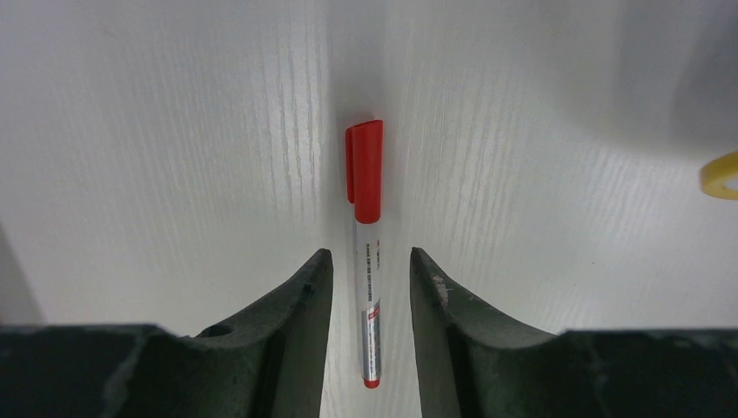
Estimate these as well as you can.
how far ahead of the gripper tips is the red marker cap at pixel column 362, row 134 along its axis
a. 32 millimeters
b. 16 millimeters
a

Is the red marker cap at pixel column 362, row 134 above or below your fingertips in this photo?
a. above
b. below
a

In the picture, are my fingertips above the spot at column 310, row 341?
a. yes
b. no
a

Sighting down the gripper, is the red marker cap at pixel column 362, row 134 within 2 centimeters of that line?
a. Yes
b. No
b

